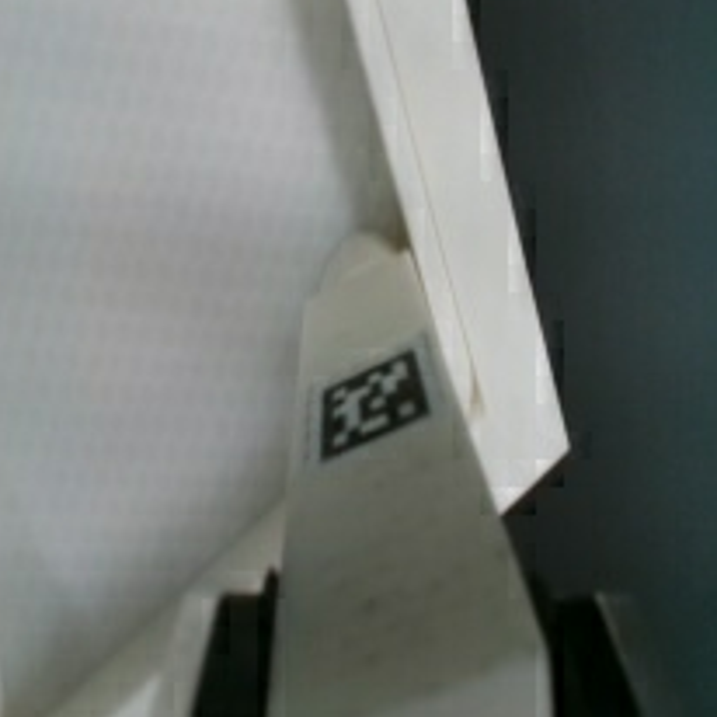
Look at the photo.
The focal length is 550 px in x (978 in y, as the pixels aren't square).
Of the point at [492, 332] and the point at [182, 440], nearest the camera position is the point at [492, 332].
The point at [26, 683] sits 20.3 cm from the camera.
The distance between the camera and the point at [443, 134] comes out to 15.1 cm.
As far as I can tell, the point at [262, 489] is 19.5 cm from the camera.
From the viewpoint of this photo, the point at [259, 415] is 19.0 cm away.
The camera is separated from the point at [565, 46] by 17.6 cm.
